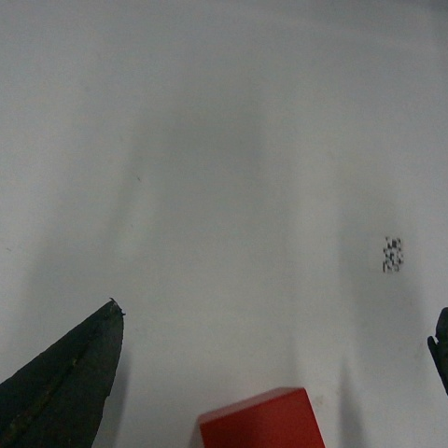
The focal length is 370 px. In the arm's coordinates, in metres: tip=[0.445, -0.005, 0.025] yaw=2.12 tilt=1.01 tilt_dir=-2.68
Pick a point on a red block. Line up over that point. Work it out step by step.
Red block: pixel (262, 421)
Where the gripper would land: (247, 351)
Gap right in the image: about 0.002 m
Gap up in the image: about -0.026 m
Image right, in the arm's axes = (cos(yaw), sin(yaw)) = (cos(2.12), sin(2.12)) = (-0.522, 0.853)
Image up, in the arm's axes = (-sin(yaw), cos(yaw)) = (-0.853, -0.522)
Move = gap right * image right + gap up * image up = 0.002 * (-0.522, 0.853) + (-0.026) * (-0.853, -0.522) = (0.021, 0.015) m
Target = tip + move = (0.445, -0.005) + (0.021, 0.015) = (0.466, 0.010) m
Distance to move = sqrt(0.021^2 + 0.015^2) = 0.026 m
Lined up already (within 0.02 m)? 0.026 >= 0.02, so no
